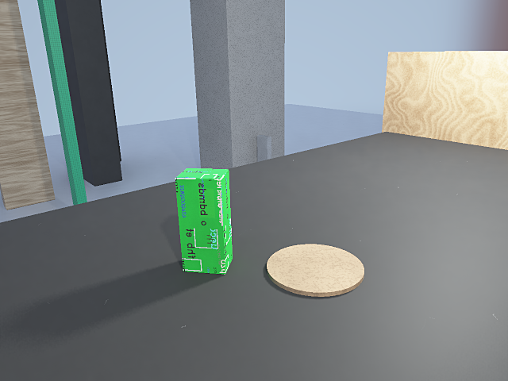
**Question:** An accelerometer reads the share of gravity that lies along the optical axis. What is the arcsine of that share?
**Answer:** About 19°.

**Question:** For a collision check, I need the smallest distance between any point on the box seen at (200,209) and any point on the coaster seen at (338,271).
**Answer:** About 36 mm.

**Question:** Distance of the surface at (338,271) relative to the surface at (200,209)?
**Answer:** About 136 mm.

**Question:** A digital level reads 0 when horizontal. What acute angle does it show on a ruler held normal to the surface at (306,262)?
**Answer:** About 90°.

